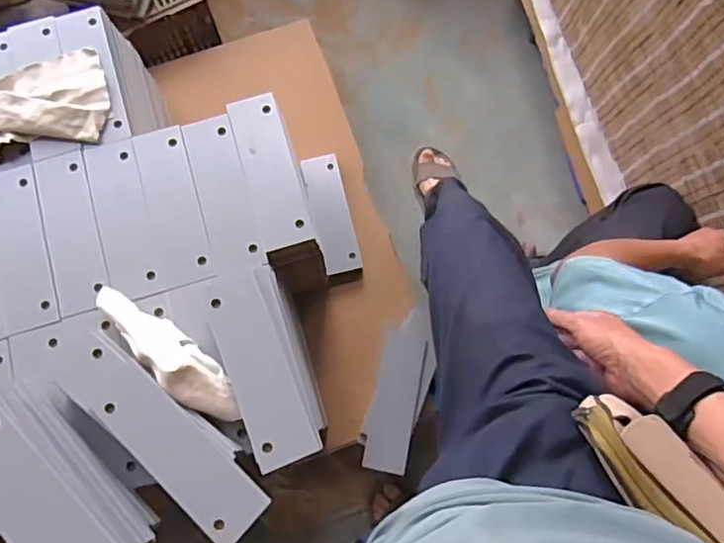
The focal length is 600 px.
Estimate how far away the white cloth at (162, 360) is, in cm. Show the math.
Edges: (97, 292), (239, 420)
Real size ~ 27.9 cm
Size in pixels = sqrt((239 - 97)**2 + (420 - 292)**2) = 191 px
Depth = focal length * real size / size in pixels = 600 * 27.9 / 191 = 87.6 cm
